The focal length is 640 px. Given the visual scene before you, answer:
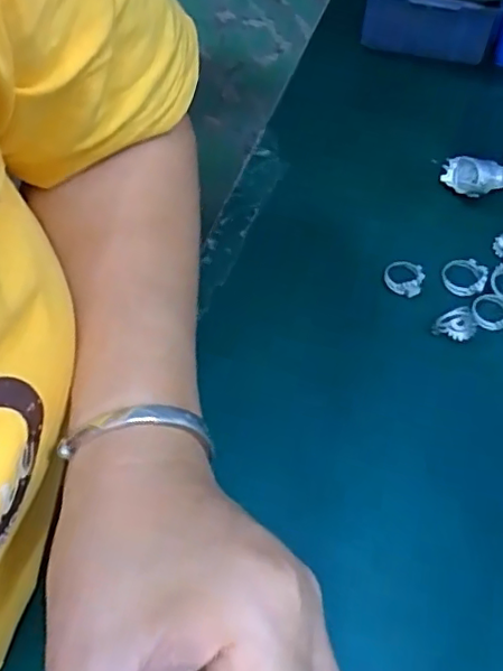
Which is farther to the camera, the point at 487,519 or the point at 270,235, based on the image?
the point at 270,235

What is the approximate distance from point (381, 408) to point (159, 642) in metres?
0.183

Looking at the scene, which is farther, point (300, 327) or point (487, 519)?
point (300, 327)

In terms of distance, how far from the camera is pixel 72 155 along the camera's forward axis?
23.6cm

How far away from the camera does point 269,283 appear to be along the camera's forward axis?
36.2 cm

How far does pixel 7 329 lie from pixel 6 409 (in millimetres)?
26

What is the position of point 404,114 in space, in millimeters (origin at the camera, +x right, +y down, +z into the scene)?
(106, -154, 419)

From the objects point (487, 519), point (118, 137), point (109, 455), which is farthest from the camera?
point (487, 519)

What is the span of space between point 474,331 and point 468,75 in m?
0.205

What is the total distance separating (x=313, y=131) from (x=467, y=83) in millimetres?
117

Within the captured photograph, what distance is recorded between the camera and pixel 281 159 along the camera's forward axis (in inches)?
15.77

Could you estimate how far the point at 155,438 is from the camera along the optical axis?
0.694 feet

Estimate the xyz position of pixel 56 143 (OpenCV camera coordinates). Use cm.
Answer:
(-7.2, -7.1, 22.6)

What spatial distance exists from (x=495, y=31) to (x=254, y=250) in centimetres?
22.8

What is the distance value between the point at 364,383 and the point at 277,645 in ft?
0.596

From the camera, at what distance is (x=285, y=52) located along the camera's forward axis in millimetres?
1534

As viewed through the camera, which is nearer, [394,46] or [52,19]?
[52,19]

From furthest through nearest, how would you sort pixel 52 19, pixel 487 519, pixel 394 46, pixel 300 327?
pixel 394 46 > pixel 300 327 > pixel 487 519 > pixel 52 19

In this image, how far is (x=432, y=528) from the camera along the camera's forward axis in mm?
306

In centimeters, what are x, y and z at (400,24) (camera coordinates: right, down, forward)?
(10.6, -22.1, 41.7)

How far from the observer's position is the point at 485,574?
29.7 centimetres

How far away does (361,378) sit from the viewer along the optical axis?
1.099 feet

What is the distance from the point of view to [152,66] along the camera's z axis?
233mm
